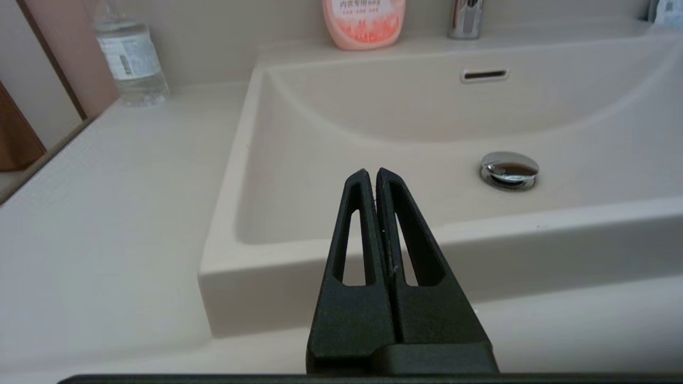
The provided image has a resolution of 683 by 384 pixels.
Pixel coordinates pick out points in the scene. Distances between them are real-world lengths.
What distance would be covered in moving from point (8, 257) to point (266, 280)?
24.3 centimetres

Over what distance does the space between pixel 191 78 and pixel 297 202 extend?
0.343 meters

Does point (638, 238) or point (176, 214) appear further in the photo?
point (176, 214)

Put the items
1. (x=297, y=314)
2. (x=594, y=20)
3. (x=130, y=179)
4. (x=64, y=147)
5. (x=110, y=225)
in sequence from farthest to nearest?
(x=594, y=20) > (x=64, y=147) > (x=130, y=179) > (x=110, y=225) > (x=297, y=314)

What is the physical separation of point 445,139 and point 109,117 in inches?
18.05

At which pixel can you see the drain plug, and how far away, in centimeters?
(509, 170), 41.3 centimeters

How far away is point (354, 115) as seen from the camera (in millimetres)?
461

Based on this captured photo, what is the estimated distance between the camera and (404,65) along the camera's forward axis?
446 mm

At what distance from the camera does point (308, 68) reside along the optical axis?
0.433m

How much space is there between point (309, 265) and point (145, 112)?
0.417 m

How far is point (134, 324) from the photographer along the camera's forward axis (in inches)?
8.41

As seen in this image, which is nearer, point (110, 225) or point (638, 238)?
point (638, 238)

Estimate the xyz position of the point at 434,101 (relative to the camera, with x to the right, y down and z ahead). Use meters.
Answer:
(0.124, -0.131, 0.466)

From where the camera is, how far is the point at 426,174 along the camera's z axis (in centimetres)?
42.9

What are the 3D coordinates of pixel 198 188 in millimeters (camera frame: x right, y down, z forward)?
(-135, -9, 322)

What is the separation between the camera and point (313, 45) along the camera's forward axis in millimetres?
499

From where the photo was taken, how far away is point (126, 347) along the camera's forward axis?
0.660 ft

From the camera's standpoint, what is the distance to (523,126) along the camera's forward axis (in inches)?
19.08
